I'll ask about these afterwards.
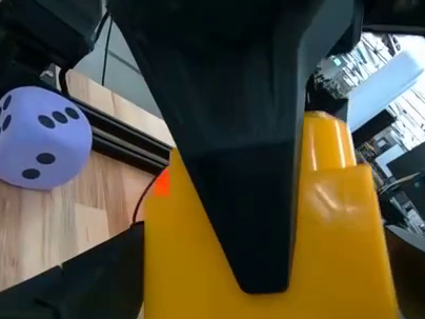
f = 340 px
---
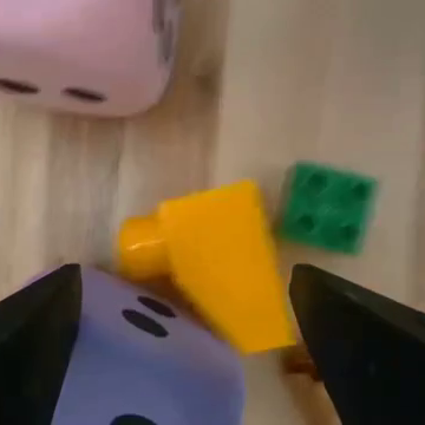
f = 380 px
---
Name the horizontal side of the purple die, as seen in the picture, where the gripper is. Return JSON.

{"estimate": "right"}

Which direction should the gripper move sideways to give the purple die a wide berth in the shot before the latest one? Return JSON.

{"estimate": "right"}

